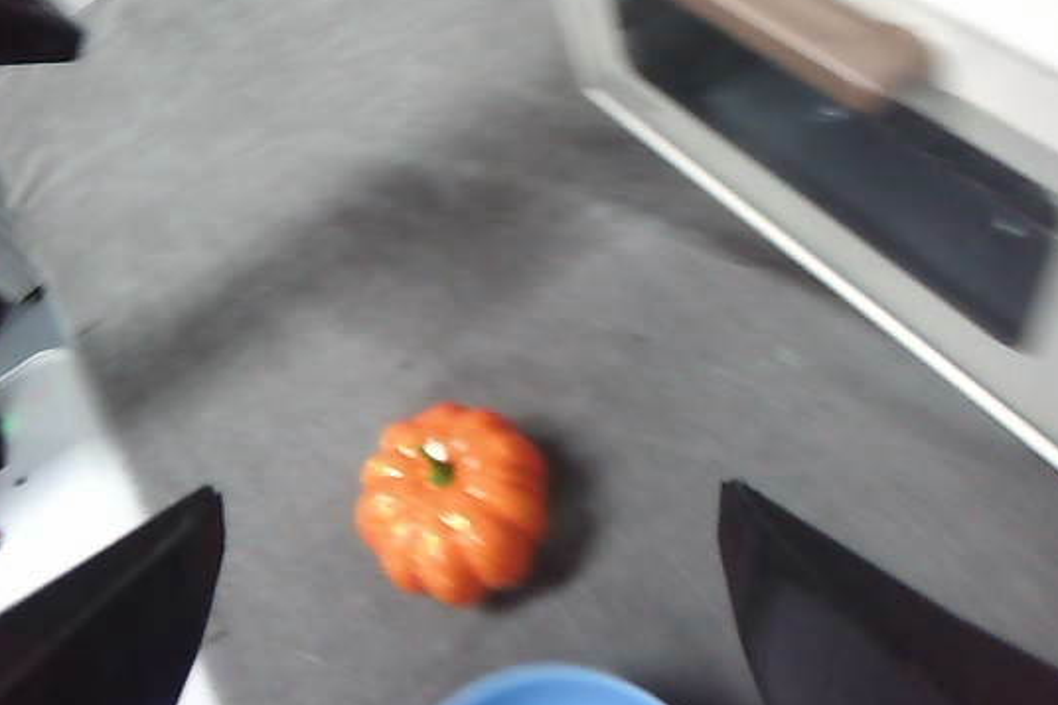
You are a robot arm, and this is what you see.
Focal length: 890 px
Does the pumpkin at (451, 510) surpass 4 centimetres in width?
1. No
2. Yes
2.
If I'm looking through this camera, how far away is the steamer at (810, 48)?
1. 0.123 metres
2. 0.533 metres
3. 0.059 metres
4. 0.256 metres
4.
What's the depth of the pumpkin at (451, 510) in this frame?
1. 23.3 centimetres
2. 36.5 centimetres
2.
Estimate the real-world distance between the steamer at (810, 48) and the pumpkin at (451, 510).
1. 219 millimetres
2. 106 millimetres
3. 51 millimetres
1.
